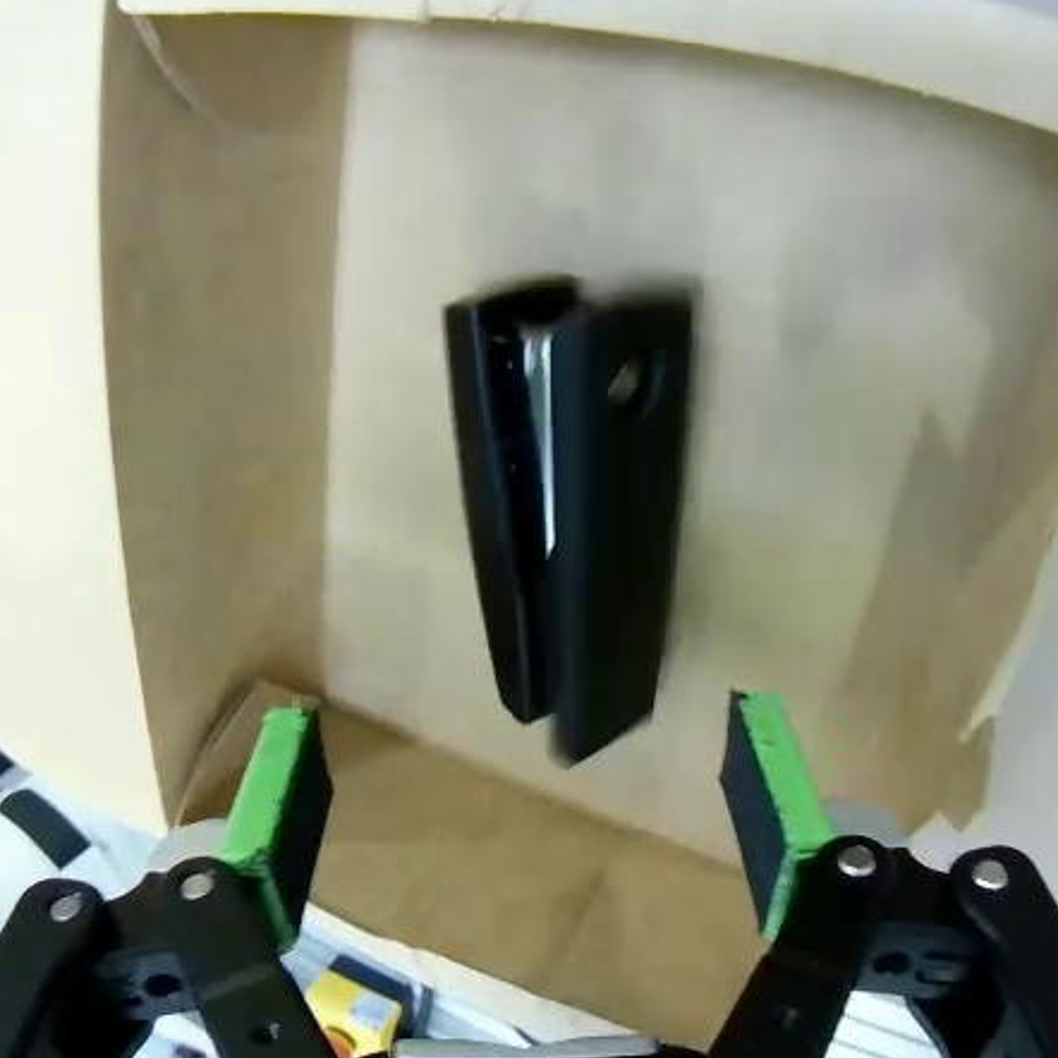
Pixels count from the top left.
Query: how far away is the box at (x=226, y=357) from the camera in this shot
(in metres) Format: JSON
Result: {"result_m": 0.212}
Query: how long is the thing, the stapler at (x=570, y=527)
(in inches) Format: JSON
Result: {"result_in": 5.1}
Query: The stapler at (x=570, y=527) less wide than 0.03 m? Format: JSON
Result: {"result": false}
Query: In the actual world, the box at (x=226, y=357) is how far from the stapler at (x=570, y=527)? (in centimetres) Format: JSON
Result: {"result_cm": 9.6}
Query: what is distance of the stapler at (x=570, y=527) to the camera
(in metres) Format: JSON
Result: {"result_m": 0.198}
